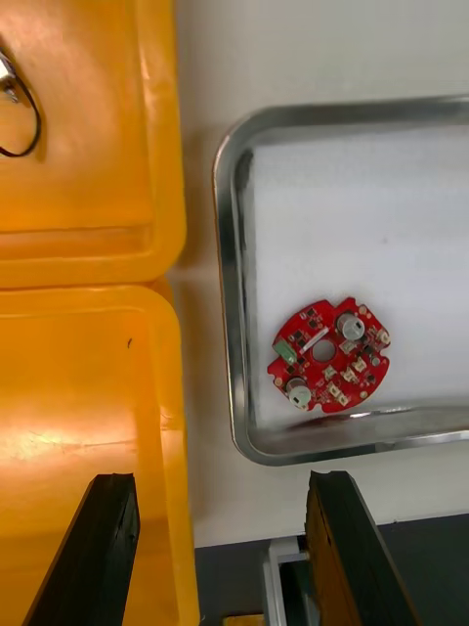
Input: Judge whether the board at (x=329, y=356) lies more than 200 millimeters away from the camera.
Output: Yes
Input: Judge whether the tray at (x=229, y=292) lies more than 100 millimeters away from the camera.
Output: Yes
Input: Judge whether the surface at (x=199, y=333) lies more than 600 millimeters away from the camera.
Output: No
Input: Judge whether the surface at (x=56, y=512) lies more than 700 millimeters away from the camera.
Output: No
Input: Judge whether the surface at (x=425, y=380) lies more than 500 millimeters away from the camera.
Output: No
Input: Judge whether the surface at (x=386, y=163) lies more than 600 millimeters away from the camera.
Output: No
